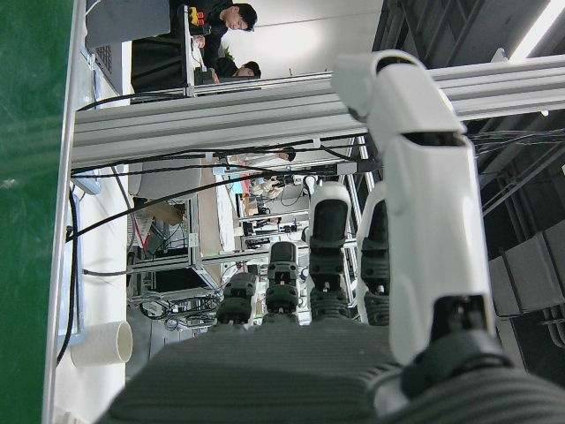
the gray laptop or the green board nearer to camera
Should be the green board.
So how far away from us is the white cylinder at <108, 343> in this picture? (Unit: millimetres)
It's roughly 804 millimetres from the lens.
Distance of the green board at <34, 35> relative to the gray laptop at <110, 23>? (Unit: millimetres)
Roughly 892 millimetres in a straight line.
